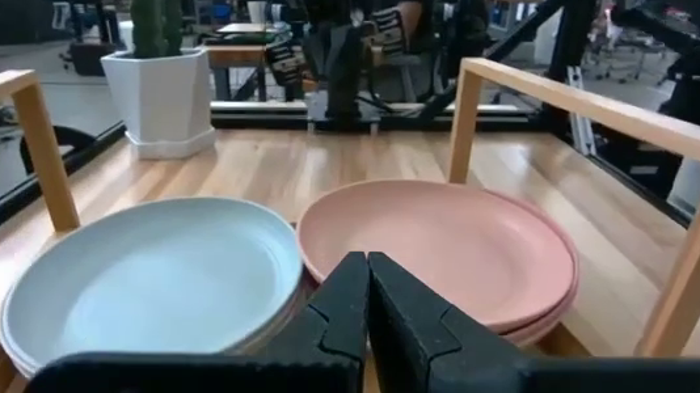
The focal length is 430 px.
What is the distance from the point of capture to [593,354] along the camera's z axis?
0.982 feet

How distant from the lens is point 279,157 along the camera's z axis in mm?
625

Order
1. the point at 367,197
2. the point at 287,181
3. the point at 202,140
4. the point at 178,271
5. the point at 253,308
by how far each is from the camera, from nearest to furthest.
the point at 253,308 → the point at 178,271 → the point at 367,197 → the point at 287,181 → the point at 202,140

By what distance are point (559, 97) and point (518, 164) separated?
0.365 m

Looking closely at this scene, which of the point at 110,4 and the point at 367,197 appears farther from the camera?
the point at 110,4

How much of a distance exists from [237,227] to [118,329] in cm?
13.2

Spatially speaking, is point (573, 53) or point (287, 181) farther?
point (573, 53)

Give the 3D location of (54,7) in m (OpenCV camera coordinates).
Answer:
(-3.301, -2.115, 4.556)

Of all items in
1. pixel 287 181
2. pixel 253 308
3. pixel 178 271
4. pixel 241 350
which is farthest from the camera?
pixel 287 181

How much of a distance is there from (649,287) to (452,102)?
434mm

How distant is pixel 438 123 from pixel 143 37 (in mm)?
479

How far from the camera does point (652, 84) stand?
397.5 centimetres

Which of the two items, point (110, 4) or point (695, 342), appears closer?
point (695, 342)

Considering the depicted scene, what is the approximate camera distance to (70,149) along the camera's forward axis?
583 millimetres

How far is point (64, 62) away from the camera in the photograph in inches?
182.63

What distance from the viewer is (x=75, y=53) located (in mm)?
4555

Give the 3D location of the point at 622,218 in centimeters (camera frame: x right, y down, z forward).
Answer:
(30.6, 2.4, 48.9)

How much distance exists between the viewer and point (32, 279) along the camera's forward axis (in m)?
0.284

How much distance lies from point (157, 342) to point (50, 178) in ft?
0.603

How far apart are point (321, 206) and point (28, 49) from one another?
19.110ft

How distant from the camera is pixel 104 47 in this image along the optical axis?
14.930 ft

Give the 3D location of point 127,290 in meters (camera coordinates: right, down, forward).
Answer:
(-0.179, 0.076, 0.333)

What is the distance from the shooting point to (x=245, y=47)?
5.504ft
